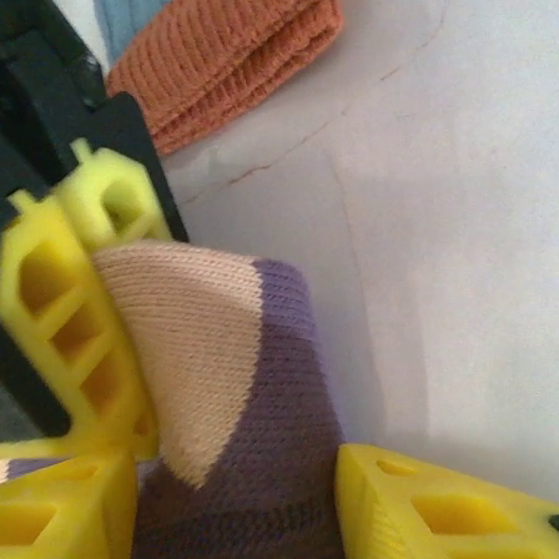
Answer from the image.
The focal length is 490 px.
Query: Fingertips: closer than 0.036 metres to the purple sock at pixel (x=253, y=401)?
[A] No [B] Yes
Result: B
